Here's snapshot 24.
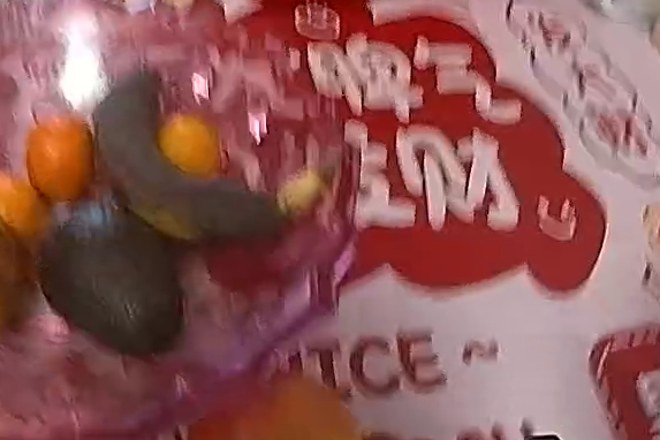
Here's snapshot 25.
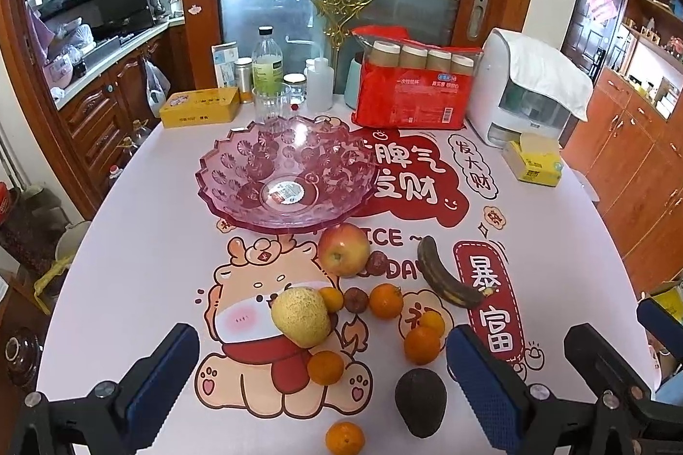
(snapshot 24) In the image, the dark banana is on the left.
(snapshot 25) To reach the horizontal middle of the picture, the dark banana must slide left.
